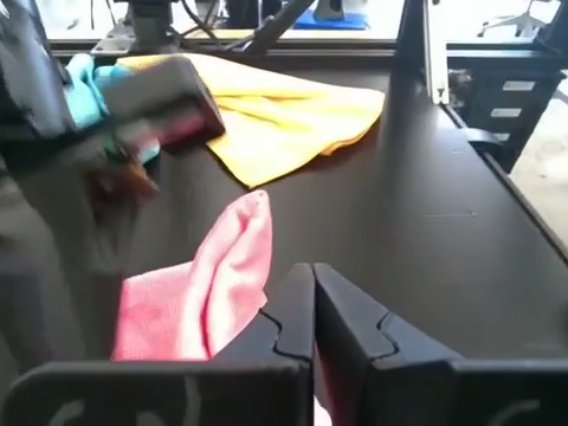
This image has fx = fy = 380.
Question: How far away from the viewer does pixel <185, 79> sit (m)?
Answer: approximately 0.150 m

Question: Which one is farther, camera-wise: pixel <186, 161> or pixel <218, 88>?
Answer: pixel <218, 88>

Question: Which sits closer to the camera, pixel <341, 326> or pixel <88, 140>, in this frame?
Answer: pixel <341, 326>

